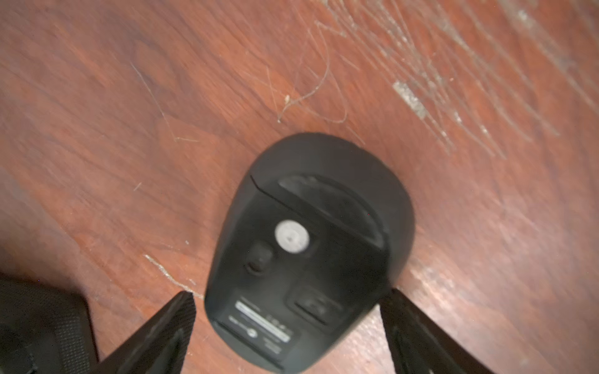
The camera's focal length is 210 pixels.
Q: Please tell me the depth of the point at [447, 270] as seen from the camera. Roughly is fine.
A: 94 millimetres.
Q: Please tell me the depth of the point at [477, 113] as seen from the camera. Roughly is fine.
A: 81 millimetres.
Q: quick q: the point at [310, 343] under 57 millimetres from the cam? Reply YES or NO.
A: NO.
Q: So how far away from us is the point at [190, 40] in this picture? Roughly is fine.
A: 97 millimetres.
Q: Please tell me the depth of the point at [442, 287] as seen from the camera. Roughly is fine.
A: 96 millimetres.
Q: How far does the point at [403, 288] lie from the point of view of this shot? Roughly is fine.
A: 100 millimetres.
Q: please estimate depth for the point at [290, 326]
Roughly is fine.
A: 82 millimetres.
